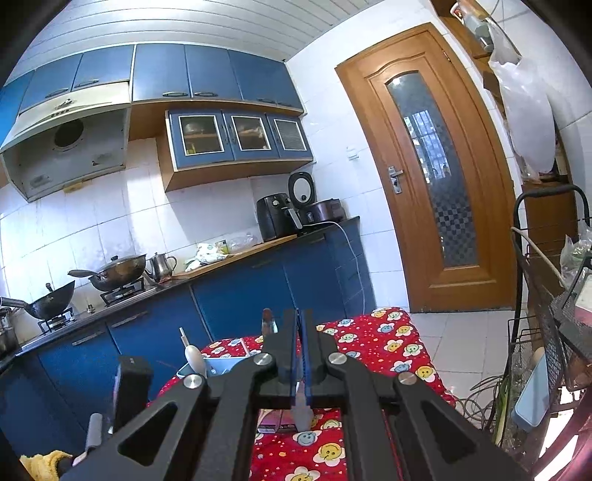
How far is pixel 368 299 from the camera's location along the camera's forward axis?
1.659 m

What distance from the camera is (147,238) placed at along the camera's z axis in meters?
1.127

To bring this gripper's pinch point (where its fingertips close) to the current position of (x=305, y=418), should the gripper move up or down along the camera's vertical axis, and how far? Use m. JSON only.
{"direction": "down", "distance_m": 0.193}

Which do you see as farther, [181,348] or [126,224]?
[126,224]

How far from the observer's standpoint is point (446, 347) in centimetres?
100.2

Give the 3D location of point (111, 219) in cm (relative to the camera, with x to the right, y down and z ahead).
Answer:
(-107.0, -21.8, 97.5)

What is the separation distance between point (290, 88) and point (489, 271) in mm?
1997

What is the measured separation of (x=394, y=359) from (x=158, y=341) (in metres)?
0.793

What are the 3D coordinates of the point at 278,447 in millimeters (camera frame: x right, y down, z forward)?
(-24, 257, 227)

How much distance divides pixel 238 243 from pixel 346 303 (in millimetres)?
799

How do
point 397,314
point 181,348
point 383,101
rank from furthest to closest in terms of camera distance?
point 383,101 > point 181,348 > point 397,314

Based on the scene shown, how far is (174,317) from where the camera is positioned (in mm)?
758

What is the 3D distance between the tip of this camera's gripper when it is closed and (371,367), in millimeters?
294

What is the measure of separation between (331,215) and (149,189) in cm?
122.0

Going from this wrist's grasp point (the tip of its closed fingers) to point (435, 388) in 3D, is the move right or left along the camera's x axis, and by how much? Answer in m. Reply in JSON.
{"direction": "right", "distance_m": 0.204}

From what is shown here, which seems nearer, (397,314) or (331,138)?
(397,314)

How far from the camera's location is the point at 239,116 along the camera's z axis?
1.260m

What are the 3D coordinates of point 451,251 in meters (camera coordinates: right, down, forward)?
(0.977, -0.038, 1.195)

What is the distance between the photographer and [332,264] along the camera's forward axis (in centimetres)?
140.6

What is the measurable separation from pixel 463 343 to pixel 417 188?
0.972 m

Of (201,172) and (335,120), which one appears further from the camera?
(335,120)

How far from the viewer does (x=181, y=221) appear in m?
1.278

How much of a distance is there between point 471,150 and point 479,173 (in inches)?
5.55

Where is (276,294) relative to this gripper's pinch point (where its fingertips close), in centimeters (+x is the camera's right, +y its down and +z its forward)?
(-10.2, 14.6, 96.8)

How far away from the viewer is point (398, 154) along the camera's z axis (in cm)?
123.6

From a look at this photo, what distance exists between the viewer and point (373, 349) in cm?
39.9

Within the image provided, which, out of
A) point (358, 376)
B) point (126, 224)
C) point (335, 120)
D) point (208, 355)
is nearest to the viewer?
point (358, 376)
